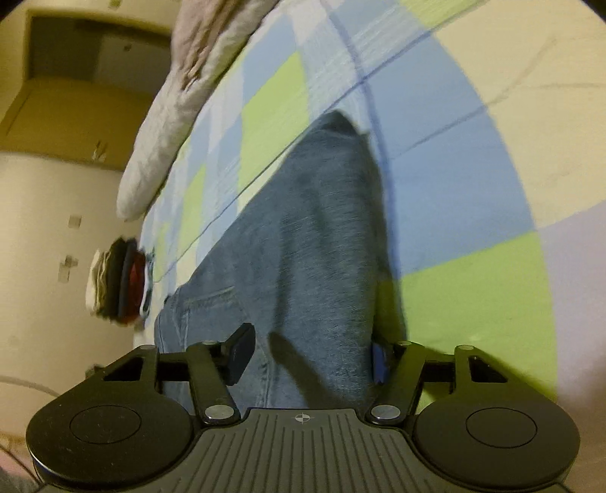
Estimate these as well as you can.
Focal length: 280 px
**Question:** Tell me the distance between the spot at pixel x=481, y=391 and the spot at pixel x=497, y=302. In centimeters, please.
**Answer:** 6.5 centimetres

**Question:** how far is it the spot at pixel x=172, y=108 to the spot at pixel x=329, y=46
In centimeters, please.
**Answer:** 56.6 centimetres

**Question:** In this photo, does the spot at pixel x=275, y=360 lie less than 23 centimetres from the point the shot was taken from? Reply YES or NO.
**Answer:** YES

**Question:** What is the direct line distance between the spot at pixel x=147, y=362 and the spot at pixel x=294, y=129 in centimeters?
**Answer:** 27.0 centimetres

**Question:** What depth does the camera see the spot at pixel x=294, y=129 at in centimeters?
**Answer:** 28.0 centimetres

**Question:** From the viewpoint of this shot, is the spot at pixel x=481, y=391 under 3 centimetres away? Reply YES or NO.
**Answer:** NO

